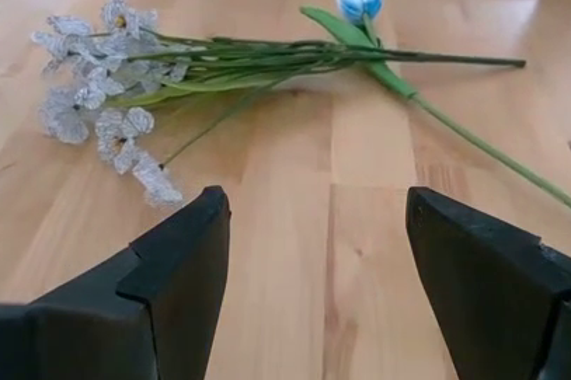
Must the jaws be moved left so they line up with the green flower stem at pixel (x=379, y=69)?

no

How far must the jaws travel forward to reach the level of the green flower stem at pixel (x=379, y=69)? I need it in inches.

approx. 8.4 in

